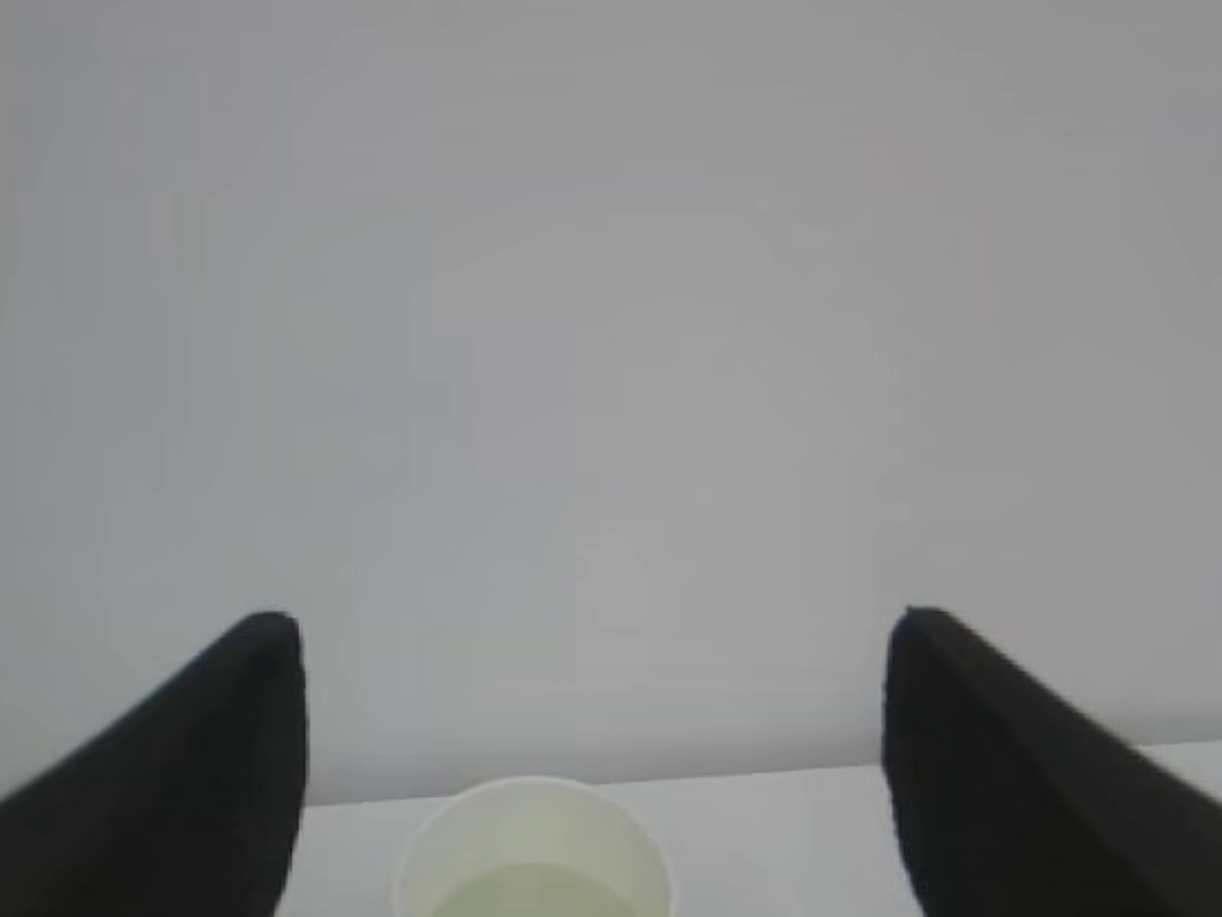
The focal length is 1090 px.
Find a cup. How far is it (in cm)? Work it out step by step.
Pixel: (510, 845)
Edge pixels: (397, 874), (671, 874)
Size in the image = 671 − 397 = 274 px
True size ≈ 8.5 cm
Distance from the camera = focal length × true size ÷ size in the image = 1090 × 8.5 ÷ 274 = 33.8 cm
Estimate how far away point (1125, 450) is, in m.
0.50
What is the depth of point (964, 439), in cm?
48.6
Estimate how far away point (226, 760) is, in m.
0.09
